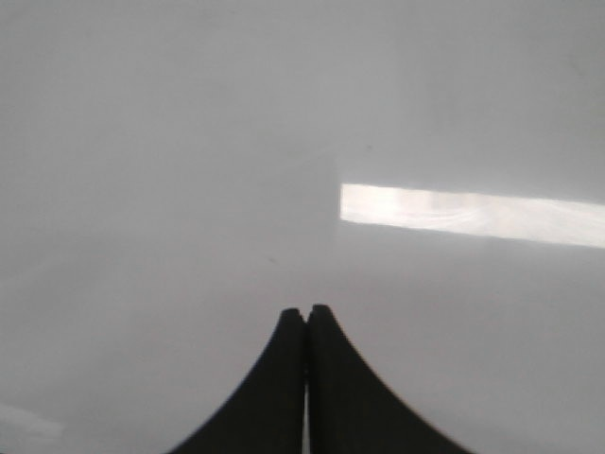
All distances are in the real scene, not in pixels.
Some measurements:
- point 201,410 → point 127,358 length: 40 millimetres
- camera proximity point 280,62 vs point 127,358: point 127,358
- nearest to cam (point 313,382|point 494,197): point 313,382
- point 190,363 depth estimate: 189 millimetres
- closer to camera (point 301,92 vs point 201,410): point 201,410
